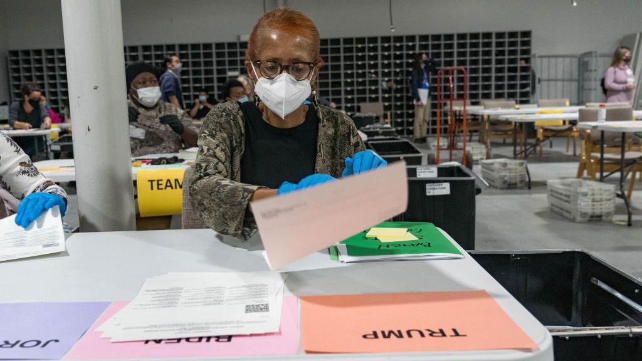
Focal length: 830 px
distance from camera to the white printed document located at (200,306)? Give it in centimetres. 117.5 centimetres.
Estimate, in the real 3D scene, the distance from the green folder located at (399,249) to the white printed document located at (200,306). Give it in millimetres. 410 millimetres.
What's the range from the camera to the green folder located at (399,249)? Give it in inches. 56.8 inches.
